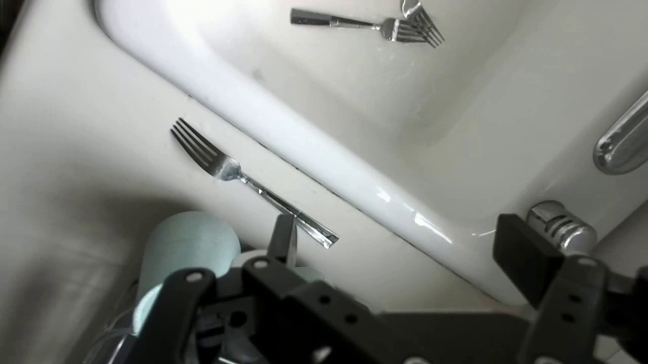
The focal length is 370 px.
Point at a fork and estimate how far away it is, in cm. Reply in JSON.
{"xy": [223, 170], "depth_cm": 36.7}
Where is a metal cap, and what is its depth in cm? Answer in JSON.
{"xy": [562, 227], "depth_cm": 36.8}
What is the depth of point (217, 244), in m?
0.31
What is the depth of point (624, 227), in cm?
43.2
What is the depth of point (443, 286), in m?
0.45
